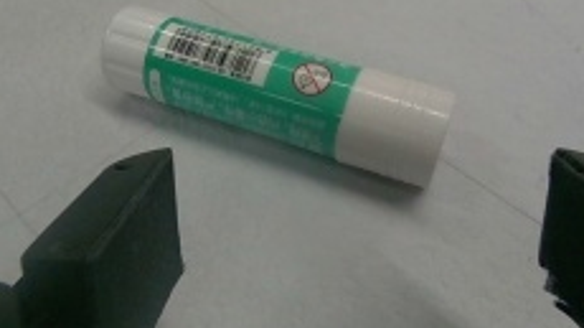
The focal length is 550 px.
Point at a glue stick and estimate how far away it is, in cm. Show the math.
Pixel: (346, 110)
Edges: (104, 39), (442, 141)
Span in the image = √((442 − 104)² + (141 − 39)²) = 353 px
Real span ≈ 9.6 cm
Depth = focal length × real span / span in the image = 550 × 9.6 / 353 = 15.0 cm
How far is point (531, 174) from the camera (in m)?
0.157
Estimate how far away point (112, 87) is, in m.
0.173
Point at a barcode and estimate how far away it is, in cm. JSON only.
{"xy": [199, 47], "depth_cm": 14.9}
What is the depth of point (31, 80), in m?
0.174
